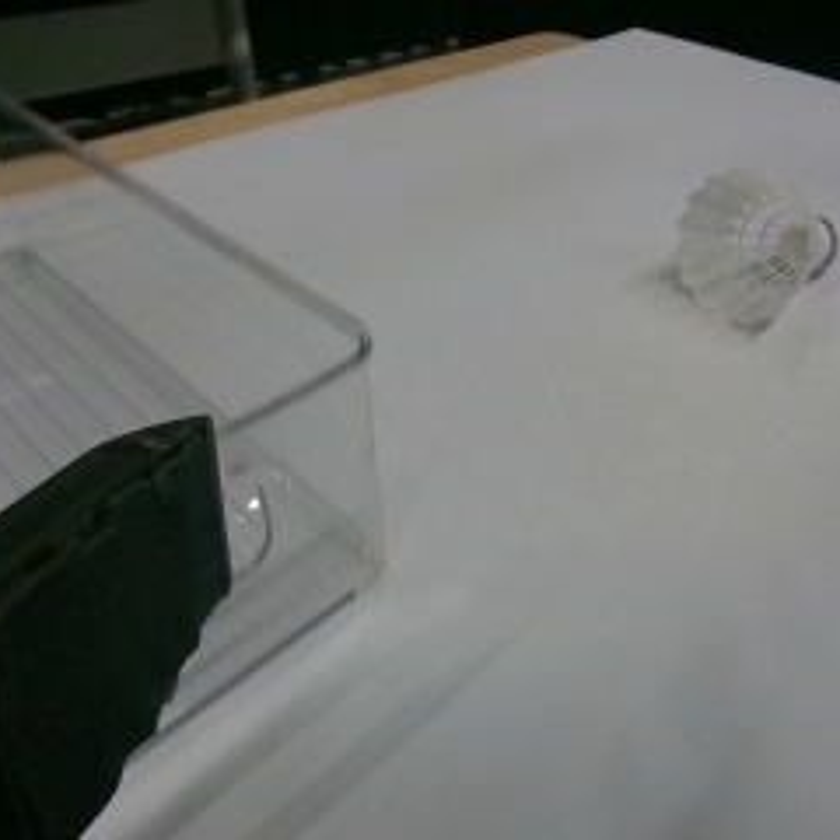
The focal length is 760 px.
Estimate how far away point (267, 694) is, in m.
0.18
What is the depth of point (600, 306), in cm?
32.7
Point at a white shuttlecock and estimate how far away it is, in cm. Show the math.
Pixel: (736, 271)
Edge pixels: (693, 297), (796, 193)
Size in pixels = sqrt((796 - 693)^2 + (297 - 193)^2) = 146 px
Real size ≈ 6.0 cm
Distance from the camera = focal length * real size / size in pixels = 760 * 6.0 / 146 = 31.2 cm
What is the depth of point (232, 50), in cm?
145.4
